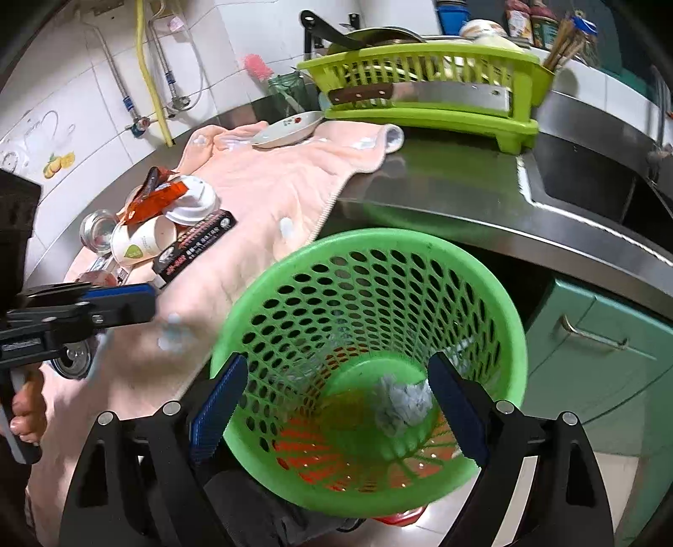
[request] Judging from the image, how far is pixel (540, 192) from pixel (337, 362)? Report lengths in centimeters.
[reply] Roughly 39.2 centimetres
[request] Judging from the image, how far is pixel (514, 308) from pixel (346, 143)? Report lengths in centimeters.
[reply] Roughly 33.9 centimetres
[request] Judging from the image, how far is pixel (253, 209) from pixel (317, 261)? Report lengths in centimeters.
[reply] Roughly 10.5 centimetres
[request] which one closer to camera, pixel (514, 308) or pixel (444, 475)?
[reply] Pixel (444, 475)
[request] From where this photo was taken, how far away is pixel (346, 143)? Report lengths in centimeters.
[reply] Roughly 37.0 centimetres
